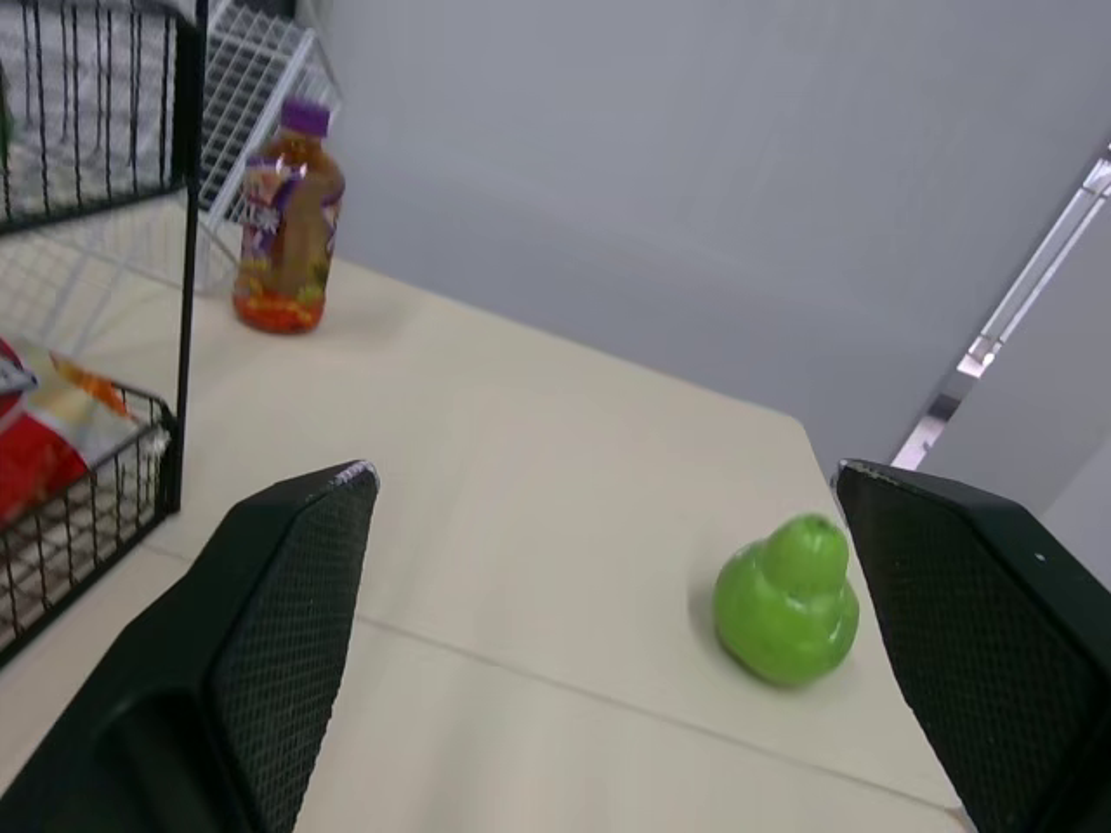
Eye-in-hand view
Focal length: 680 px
How far would I have to move to get from the green pear-shaped toy at (788, 601) to the purple-capped bottle at (285, 217) in a straight line? I need it in centimetres. Answer in JSON. Answer: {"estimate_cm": 37.2}
Longest side of the purple-capped bottle at (285, 217) — how long? I need it in centimetres. Answer in JSON. Answer: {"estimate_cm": 15.1}
Order the green pear-shaped toy at (788, 601) and the purple-capped bottle at (285, 217) by distance to the camera: which is closest? Answer in JSON. Answer: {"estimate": "green pear-shaped toy"}
Edge to edge, how wide is the purple-capped bottle at (285, 217)? I need it in centimetres. Answer in JSON. Answer: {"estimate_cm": 5.6}
How wide should I open the fingers to get around the green pear-shaped toy at (788, 601)? I need it in centimetres. Answer in JSON. Answer: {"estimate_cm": 6.9}
